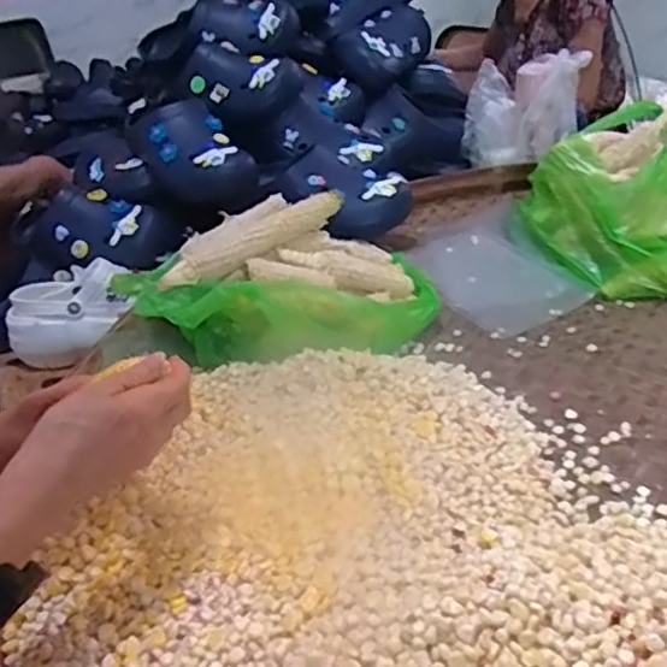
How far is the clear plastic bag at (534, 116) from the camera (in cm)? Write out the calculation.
Opposite edges: (465, 110), (577, 110)
Physical span ≈ 18.6 cm
Span in the image = 577 - 465 = 112 px
Focal length ≈ 710 px
Distance = focal length * physical span / span in the image = 710 * 18.6 / 112 = 117.9 cm
